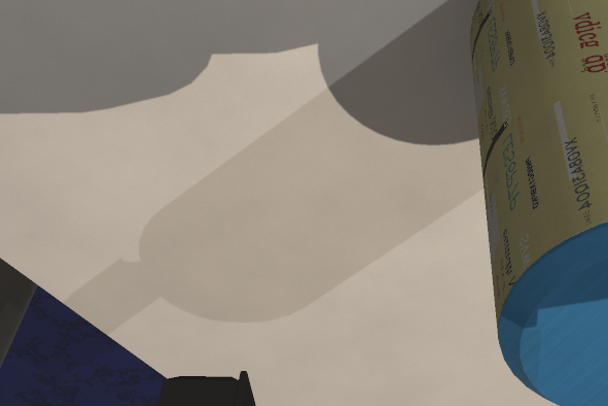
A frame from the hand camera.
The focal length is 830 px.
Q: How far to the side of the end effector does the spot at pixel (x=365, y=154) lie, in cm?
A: 3.3 centimeters to the left.
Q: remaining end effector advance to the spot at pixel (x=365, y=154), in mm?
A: 151 millimeters.
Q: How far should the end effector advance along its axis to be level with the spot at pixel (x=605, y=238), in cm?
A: 3.5 centimeters.
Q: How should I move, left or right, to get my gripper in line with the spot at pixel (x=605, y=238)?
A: Right.
